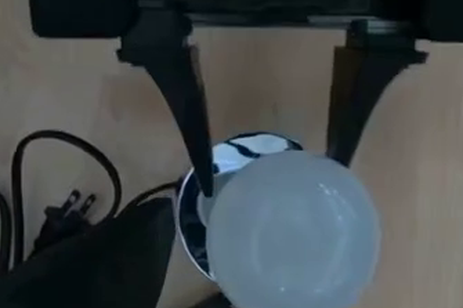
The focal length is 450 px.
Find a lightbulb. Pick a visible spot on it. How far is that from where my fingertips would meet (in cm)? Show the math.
Where the fingertips would meet: at (331, 214), depth ≈ 10.9 cm
Lightbulb: at (292, 220), depth ≈ 14.1 cm
Ahead = object depth − fingertip depth = 14.1 − 10.9 = 3.2 cm
Right of the fingertips ≈ -0.9 cm
Down from the fingertips ≈ 0.7 cm
Total distance = √(ahead² + right² + down²) = √(3.2² + (-0.9)² + 0.7²) = 3.4 cm
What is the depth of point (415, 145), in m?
0.309
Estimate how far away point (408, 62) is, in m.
0.187
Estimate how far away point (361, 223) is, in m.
0.144
